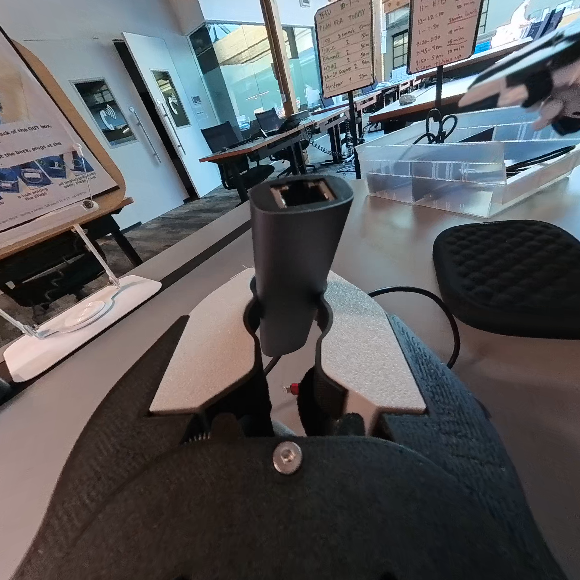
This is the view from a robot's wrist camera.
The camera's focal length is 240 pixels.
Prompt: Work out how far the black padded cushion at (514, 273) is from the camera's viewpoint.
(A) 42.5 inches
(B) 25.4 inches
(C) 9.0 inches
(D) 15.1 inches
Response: C

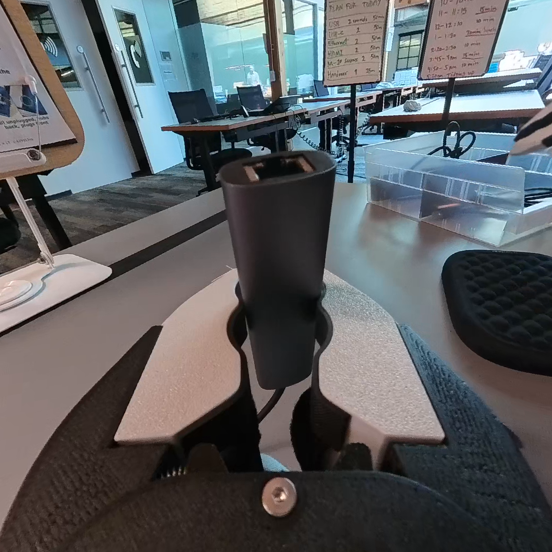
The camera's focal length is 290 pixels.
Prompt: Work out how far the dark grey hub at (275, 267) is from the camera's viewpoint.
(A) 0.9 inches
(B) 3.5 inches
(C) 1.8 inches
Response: B

